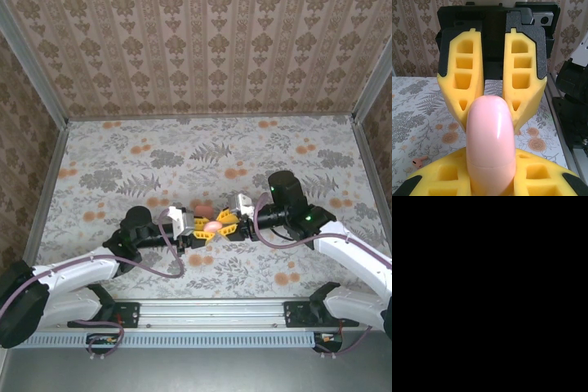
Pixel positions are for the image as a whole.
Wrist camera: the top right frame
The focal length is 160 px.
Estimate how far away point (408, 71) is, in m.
0.784
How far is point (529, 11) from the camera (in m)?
0.112
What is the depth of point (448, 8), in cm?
11.7
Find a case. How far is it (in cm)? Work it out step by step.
Position in the image: (491, 139)
Edge pixels: (466, 146), (514, 145)
Apparent span = sqrt((514 - 466)^2 + (146 - 145)^2) = 48 px
Physical span: about 1.9 cm
Depth = focal length * physical span / apparent span = 160 * 1.9 / 48 = 6.3 cm
